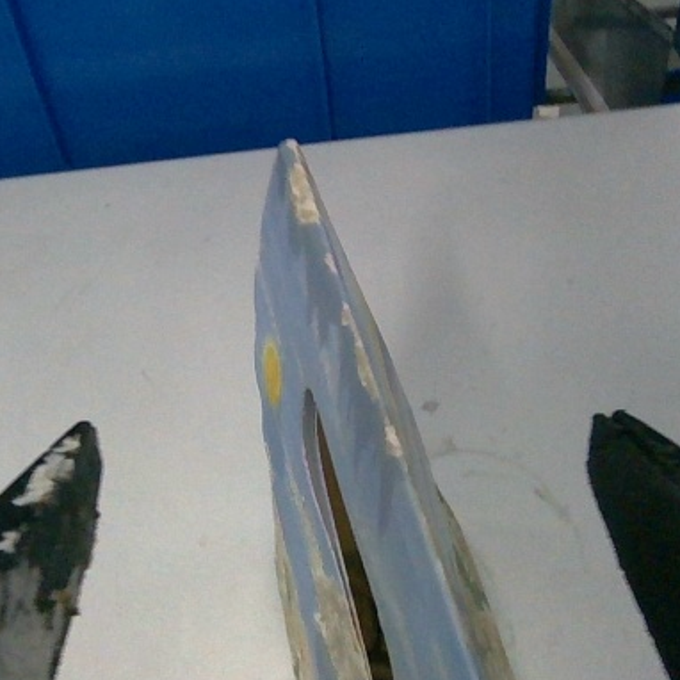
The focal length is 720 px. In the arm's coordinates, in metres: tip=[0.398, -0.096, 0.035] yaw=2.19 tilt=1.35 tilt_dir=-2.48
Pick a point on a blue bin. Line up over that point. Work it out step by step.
Blue bin: pixel (237, 9)
Going straight down, the gripper lands at: (349, 445)
Error right in the image ~ -0.050 m
Error up in the image ~ 0.366 m
Image right, in the arm's axes = (cos(yaw), sin(yaw)) = (cos(2.19), sin(2.19)) = (-0.580, 0.814)
Image up, in the arm's axes = (-sin(yaw), cos(yaw)) = (-0.814, -0.580)
Move = error right * image right + error up * image up = -0.050 * (-0.580, 0.814) + 0.366 * (-0.814, -0.580) = (-0.269, -0.253) m
Goal = tip + move = (0.398, -0.096) + (-0.269, -0.253) = (0.129, -0.349) m
Length of the move = sqrt((-0.269)**2 + (-0.253)**2) = 0.369 m
Lined up to begin with (within 0.02 m)? 0.369 >= 0.02, so no
